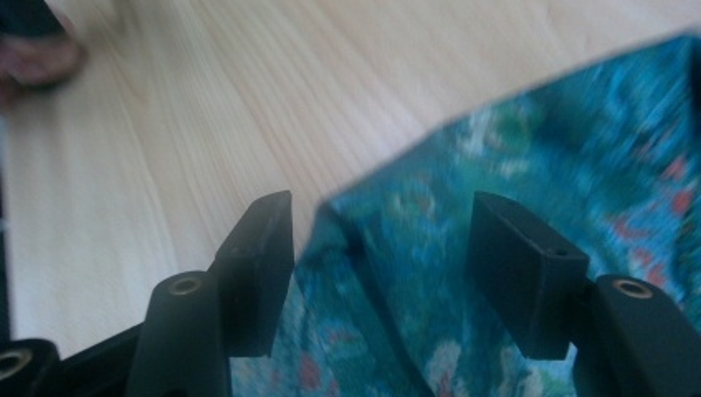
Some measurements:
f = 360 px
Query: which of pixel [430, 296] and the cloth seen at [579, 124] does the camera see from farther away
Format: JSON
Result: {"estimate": "cloth seen at [579, 124]"}
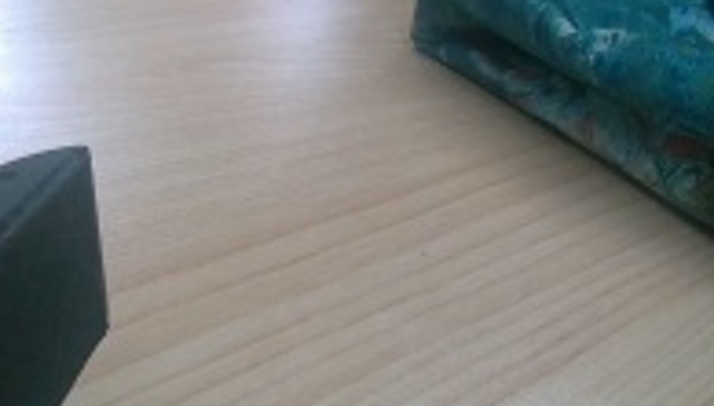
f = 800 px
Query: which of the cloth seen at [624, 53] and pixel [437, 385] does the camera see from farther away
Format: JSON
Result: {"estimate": "cloth seen at [624, 53]"}
